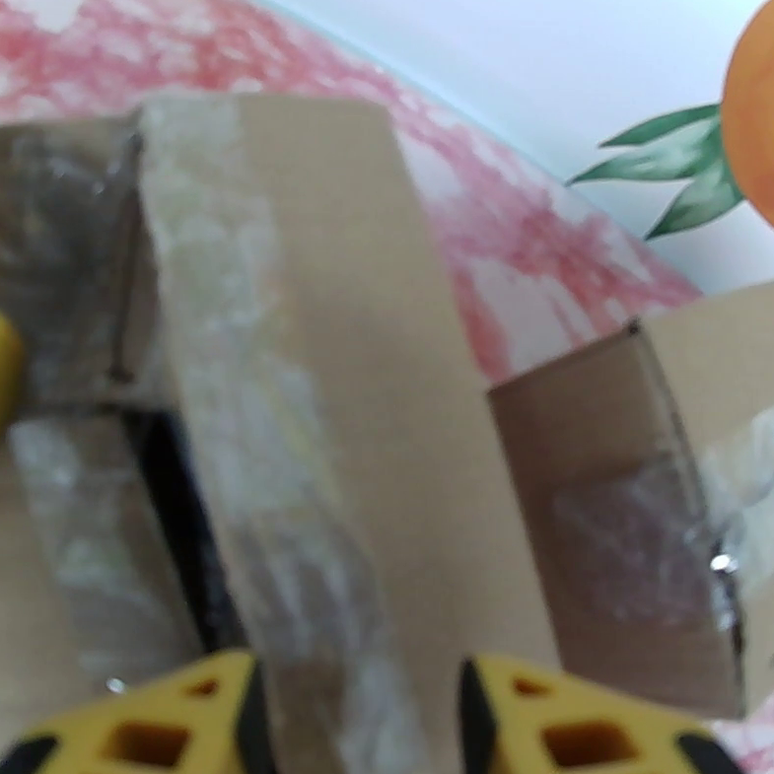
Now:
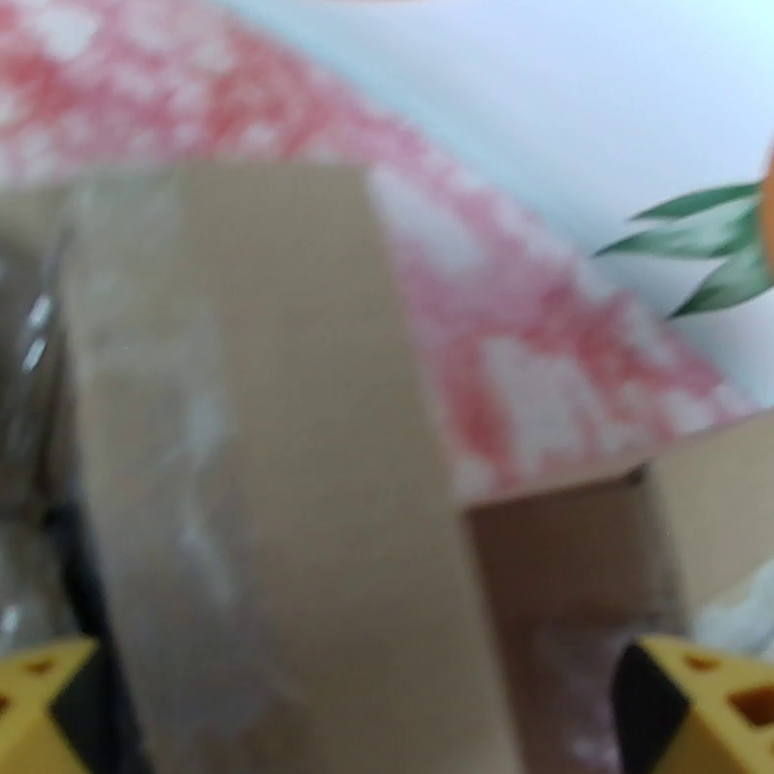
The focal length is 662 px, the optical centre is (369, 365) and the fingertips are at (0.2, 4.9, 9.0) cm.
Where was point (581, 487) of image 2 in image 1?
[584, 349]
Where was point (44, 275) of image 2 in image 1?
[112, 182]
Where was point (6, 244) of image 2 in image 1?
[76, 155]
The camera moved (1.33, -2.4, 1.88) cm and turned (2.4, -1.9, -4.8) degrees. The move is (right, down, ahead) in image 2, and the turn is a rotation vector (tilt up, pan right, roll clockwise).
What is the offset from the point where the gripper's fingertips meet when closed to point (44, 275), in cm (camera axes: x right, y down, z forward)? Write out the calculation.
Same point in image 1: (112, 182)
Lens distortion: small
Without the rotation = (112, 182) rotated by (-2.4, 1.9, 4.8) degrees = (154, 194)
Parallax in x = 154 − 44 = 110 px
Pixels from centre = 154 − 369 = -215 px
Depth = (focal length × move right − pixels from centre × move ahead) ÷ parallax = (662 × 1.33 − (-215) × 1.88) ÷ 110 = (880.46 − (-404.2)) ÷ 110 = 1284.66 ÷ 110 = 11.7 cm
Right of the camera ≈ -6.4 cm
Down from the camera ≈ -1.8 cm
From the fingertips = (right, down, depth) − fingertips = (-6.4, -1.8, 11.7) − (0.2, 4.9, 9.0) = (-6.6, -6.7, 2.7) cm
Is that point where the fingertips would close? no
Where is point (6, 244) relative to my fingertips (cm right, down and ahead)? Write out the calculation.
Same point in image 1: (76, 155)
Lens distortion: too large to triangulate
Depth ≈ 11.4 cm
Right of the camera ≈ -7.2 cm
Down from the camera ≈ -2.4 cm
From the fingertips = (right, down, depth) − fingertips = (-7.2, -2.4, 11.4) − (0.2, 4.9, 9.0) = (-7.4, -7.3, 2.4) cm
Is that point where the fingertips would close? no
